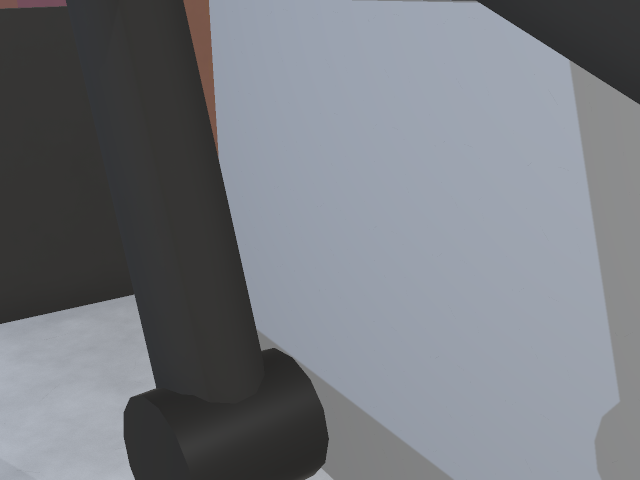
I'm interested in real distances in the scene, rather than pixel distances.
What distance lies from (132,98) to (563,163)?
25.1 cm

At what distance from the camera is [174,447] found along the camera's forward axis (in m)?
0.333

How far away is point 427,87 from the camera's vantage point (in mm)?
552

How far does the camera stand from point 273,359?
379mm

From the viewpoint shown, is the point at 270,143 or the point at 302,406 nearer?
the point at 302,406

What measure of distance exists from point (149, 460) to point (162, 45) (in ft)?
0.599

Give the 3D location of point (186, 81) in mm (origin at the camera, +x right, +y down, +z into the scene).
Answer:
(-58, -69, 347)

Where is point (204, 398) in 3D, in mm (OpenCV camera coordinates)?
(-50, 69, 347)

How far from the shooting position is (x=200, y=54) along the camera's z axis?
2.934 meters

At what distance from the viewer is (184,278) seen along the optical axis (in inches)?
13.50

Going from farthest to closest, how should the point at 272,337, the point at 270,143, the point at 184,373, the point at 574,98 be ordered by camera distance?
the point at 272,337 > the point at 270,143 > the point at 574,98 > the point at 184,373

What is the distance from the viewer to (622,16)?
13.6 centimetres

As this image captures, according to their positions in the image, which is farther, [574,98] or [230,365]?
[574,98]

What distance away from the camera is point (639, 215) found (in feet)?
1.381

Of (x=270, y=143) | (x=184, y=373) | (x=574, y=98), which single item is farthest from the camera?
(x=270, y=143)

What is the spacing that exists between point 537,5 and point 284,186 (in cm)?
61.4

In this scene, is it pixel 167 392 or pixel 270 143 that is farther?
pixel 270 143

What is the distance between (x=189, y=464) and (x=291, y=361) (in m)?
0.073

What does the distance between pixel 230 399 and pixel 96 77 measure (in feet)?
0.493

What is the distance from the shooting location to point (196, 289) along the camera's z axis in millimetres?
344

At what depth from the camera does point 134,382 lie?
0.665 metres

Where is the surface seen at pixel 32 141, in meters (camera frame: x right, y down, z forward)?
(-0.272, -0.093, 0.757)
